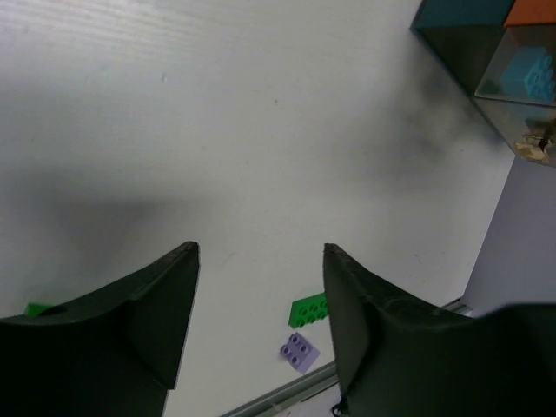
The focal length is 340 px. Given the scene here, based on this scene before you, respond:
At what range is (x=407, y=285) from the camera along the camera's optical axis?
20.52 inches

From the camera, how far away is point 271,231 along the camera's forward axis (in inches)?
12.61

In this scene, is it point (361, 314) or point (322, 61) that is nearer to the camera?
point (361, 314)

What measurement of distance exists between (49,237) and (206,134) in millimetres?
123

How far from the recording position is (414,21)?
1.073 ft

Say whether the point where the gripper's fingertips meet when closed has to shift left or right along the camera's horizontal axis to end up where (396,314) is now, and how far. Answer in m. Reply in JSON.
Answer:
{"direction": "right", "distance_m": 0.032}

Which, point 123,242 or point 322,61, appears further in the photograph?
point 322,61

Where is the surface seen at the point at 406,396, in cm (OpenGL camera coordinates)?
(2.4, -3.3, -6.1)

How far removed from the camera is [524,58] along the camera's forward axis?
27.9cm

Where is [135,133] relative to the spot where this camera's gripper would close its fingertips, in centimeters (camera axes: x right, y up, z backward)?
(-8.3, 6.8, -7.1)

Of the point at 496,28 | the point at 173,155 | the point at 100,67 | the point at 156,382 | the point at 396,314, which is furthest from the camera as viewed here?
the point at 496,28

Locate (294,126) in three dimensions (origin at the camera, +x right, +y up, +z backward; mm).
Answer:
(20, 73, -291)

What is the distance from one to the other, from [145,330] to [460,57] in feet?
1.27

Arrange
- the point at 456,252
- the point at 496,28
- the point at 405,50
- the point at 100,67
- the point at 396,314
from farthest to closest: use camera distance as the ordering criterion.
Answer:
1. the point at 456,252
2. the point at 405,50
3. the point at 496,28
4. the point at 100,67
5. the point at 396,314

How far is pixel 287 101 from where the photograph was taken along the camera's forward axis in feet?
0.91

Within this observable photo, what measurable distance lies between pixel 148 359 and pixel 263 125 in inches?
8.44

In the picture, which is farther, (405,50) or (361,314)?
(405,50)

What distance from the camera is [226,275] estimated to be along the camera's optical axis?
0.31m

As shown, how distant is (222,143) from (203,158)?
0.02m

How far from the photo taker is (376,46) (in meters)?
0.31

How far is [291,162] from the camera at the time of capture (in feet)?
1.00

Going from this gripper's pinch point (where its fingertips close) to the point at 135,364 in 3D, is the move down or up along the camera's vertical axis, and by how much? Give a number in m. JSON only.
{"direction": "down", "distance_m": 0.021}

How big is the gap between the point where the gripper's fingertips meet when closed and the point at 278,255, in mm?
190

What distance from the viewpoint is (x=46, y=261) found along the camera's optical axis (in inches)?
8.57

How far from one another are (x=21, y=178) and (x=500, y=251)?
2.452 feet

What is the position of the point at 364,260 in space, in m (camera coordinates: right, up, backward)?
(0.117, -0.061, -0.428)

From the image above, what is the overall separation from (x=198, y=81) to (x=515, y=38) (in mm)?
257
